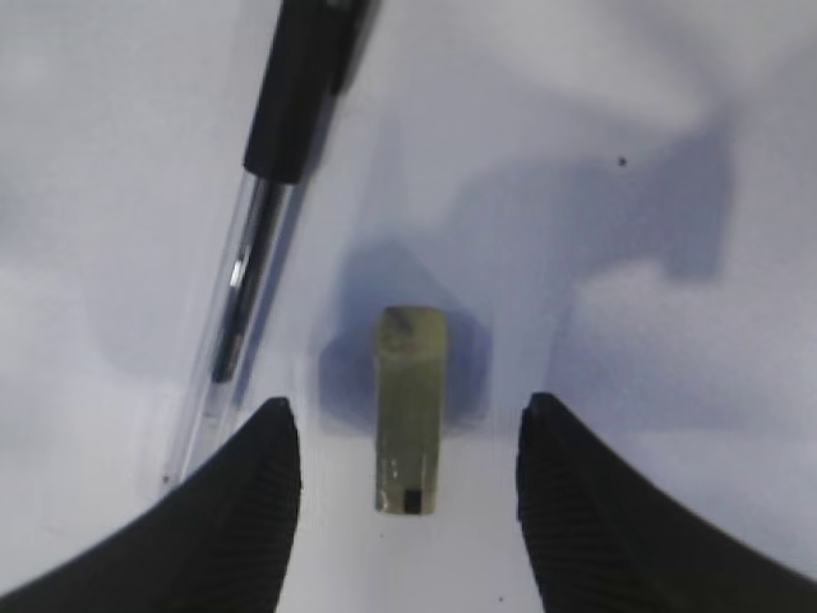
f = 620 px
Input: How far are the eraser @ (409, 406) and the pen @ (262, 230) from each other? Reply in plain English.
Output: Estimated: 4.2 cm.
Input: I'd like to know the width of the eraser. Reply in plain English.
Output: Just about 1.1 cm.
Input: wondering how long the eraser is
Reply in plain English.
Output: Best guess, 3.8 cm.
